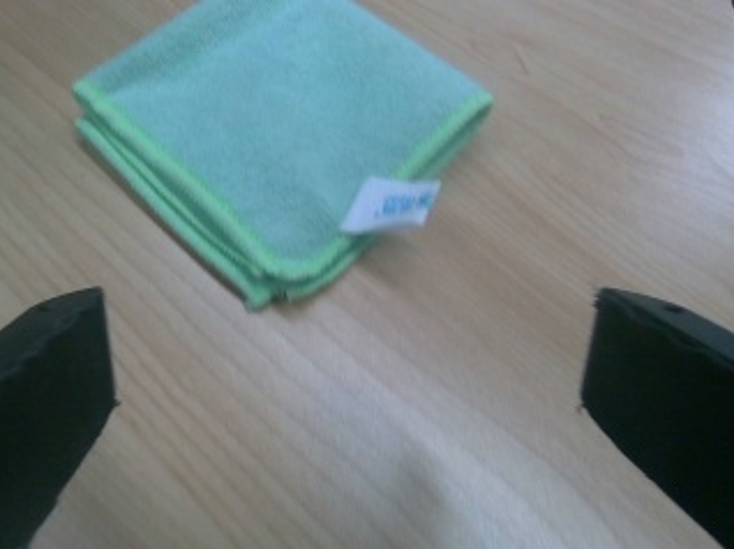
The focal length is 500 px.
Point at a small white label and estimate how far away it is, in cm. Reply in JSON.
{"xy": [393, 204], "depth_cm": 17.7}
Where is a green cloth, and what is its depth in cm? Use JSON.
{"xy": [275, 100], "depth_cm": 20.6}
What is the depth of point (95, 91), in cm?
20.0
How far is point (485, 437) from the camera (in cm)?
15.7
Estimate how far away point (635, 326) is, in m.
0.077
